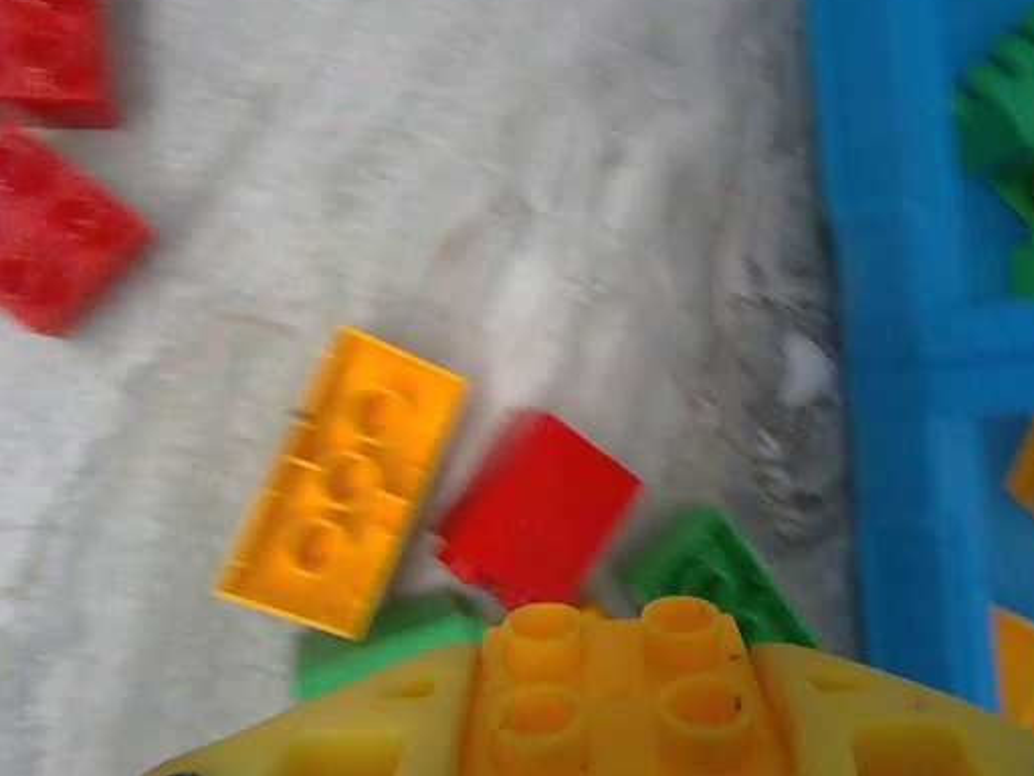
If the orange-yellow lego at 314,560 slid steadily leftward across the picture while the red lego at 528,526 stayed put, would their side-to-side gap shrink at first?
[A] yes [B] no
B

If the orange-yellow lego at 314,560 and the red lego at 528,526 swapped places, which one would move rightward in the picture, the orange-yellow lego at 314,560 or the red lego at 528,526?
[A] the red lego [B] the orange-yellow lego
B

